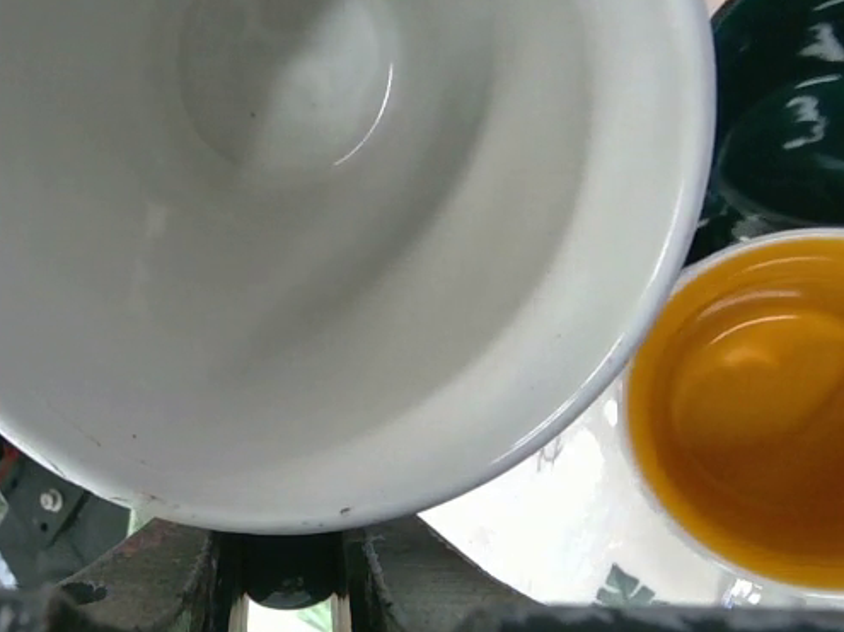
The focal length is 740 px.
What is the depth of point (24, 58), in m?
0.095
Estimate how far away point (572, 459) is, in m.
0.313
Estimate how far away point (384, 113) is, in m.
0.129
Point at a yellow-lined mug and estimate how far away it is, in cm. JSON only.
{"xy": [829, 394], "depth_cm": 26.4}
